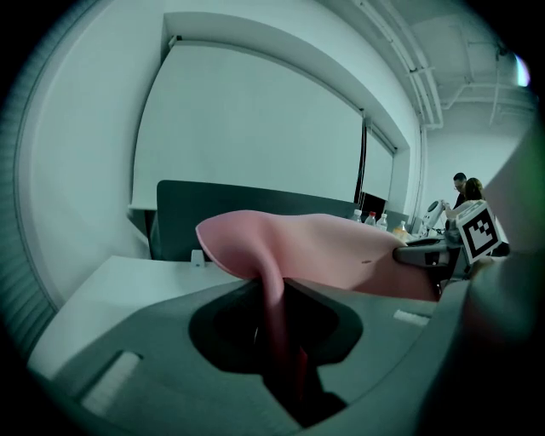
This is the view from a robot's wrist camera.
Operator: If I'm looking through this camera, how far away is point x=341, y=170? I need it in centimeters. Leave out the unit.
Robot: 74.1
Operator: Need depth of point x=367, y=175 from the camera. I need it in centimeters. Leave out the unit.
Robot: 95.0
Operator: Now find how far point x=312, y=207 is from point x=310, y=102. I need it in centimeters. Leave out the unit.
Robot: 59.6
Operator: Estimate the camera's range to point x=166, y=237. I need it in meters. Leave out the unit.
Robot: 0.308
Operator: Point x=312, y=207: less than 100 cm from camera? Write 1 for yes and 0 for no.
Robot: 1
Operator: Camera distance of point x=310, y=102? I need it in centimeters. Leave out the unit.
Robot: 55.4
